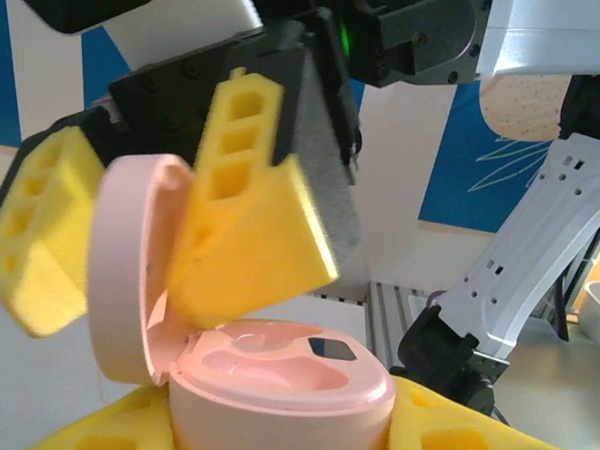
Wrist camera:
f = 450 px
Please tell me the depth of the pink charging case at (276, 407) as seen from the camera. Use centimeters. About 6.3 centimeters
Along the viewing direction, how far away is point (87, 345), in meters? About 0.522 meters
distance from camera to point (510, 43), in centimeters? About 26.0 centimeters
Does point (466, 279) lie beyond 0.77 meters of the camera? Nope
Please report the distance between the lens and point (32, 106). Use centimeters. About 69.5 centimeters
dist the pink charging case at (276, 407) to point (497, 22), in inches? About 9.9 inches
